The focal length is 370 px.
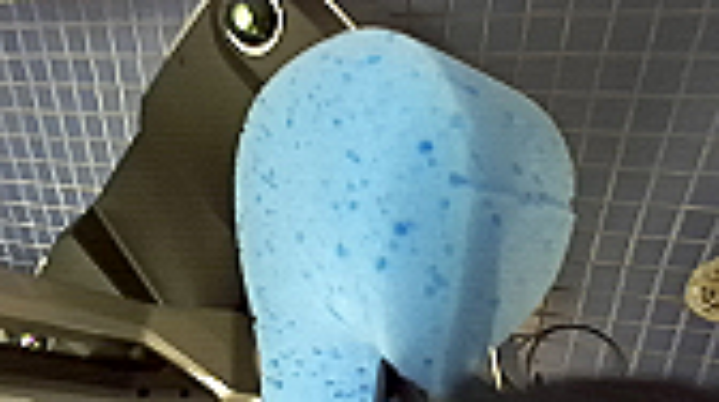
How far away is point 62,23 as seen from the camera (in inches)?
26.59

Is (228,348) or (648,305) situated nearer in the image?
(228,348)

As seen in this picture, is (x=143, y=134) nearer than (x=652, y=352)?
Yes

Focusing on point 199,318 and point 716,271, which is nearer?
point 199,318

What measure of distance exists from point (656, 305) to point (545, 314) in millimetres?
171

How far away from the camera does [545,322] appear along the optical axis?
671 mm

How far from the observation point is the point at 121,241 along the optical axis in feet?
1.64

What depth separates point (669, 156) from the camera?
54.0 cm

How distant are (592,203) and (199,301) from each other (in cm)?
59.6

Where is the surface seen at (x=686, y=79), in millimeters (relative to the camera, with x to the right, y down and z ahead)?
(458, -170, 503)

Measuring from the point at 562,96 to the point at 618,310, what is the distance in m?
0.38

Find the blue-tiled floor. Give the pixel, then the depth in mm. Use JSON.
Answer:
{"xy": [648, 130], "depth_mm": 534}

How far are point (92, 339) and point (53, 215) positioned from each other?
72.3cm

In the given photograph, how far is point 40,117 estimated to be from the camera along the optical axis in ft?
2.48

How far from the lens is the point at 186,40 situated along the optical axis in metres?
0.35

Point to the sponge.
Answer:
(395,203)

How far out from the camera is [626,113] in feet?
1.75

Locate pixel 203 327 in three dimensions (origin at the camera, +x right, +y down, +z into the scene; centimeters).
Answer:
(-12.8, 10.7, 32.6)

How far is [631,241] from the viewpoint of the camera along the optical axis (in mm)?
592
